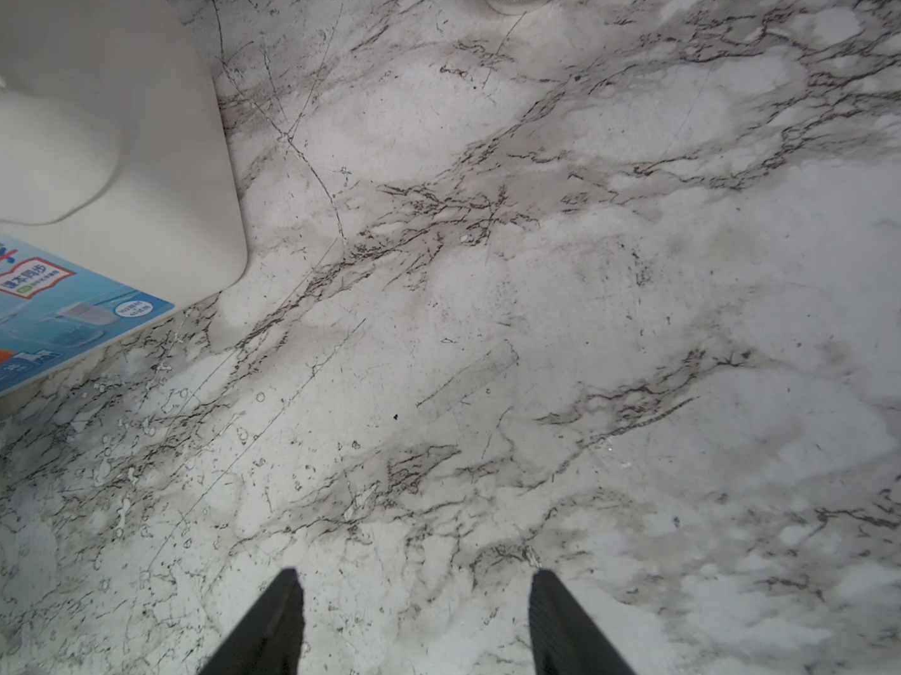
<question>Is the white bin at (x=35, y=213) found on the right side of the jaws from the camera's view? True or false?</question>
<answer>False.</answer>
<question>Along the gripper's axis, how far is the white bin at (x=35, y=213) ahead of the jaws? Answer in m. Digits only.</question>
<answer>0.110</answer>
